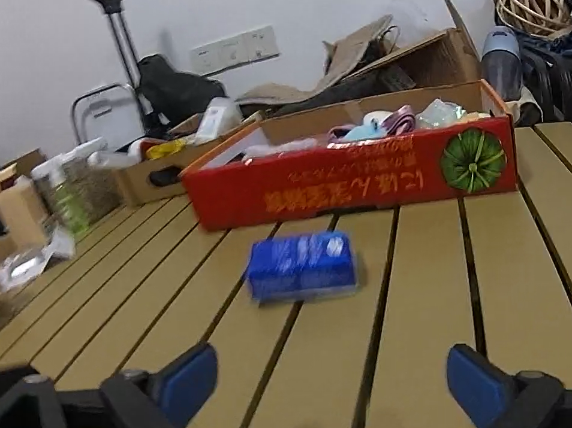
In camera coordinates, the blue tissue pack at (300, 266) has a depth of 29.7 cm.
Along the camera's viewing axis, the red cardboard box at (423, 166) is 37.7 cm out.
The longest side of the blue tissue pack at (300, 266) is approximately 7.2 cm.
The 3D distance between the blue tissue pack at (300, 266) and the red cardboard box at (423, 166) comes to 15.2 cm.
